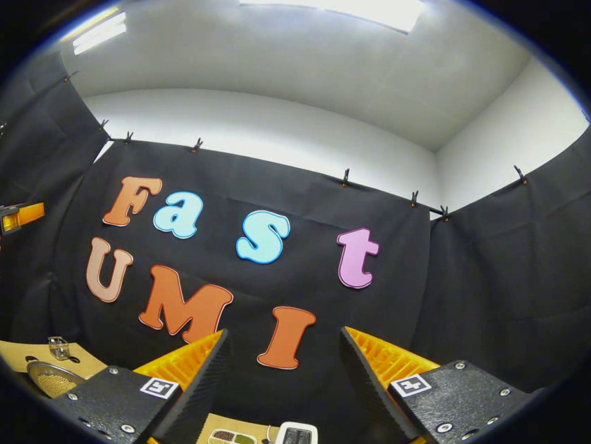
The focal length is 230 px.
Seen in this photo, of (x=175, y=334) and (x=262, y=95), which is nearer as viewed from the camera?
(x=175, y=334)

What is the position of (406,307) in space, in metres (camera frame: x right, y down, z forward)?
(0.436, 0.353, 0.748)

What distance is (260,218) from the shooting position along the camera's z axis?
34.12 inches

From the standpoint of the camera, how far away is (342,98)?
198.1cm

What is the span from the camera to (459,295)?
681 mm

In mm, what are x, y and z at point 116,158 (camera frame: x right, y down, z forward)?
(-1023, -471, 995)

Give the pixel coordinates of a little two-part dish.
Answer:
(232, 442)

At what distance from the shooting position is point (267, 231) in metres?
0.844

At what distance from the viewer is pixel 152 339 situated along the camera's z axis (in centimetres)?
62.9

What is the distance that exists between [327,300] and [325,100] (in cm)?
219.3

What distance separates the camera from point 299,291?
0.753 m

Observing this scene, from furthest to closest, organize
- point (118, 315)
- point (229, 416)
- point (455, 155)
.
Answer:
point (455, 155), point (118, 315), point (229, 416)

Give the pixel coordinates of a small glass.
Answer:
(58, 348)

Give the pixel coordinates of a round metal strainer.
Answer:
[49,380]

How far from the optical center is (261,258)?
79.5 cm

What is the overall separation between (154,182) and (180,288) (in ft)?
1.950

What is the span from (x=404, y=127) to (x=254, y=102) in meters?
1.567

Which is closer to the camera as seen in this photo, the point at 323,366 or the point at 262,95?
the point at 323,366

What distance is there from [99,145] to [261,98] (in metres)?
1.603

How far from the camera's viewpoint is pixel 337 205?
0.923 meters
